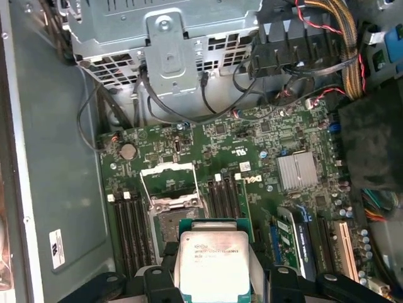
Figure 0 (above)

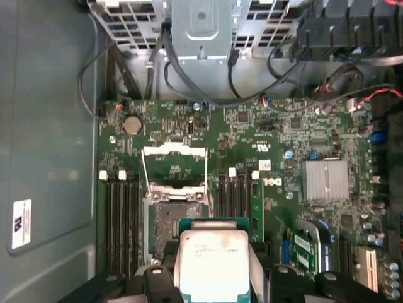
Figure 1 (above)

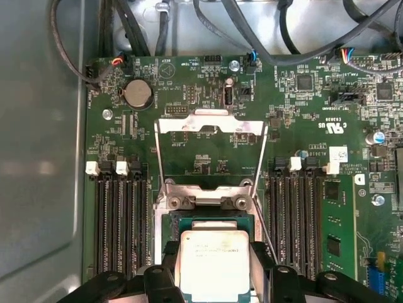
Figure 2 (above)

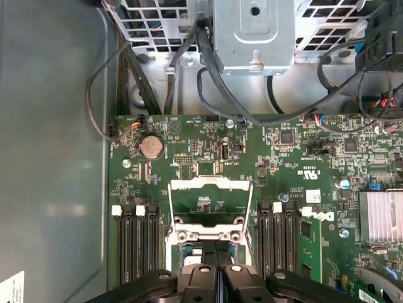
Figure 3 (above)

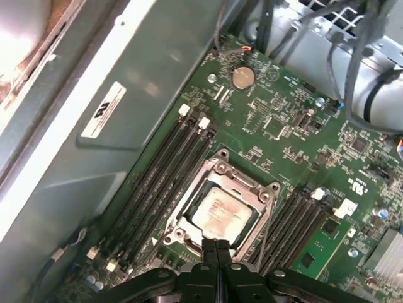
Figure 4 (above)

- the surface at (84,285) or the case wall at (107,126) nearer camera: The case wall at (107,126)
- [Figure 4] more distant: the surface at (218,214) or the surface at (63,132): The surface at (218,214)
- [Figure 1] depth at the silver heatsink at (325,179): 26.1 centimeters
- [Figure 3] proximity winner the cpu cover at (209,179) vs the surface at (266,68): The surface at (266,68)
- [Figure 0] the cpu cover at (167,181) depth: 32.3 centimeters
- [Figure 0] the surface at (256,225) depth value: 31.7 centimeters
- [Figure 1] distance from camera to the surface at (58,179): 20.9 centimeters
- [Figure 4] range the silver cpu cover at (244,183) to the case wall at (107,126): 13.2 centimeters
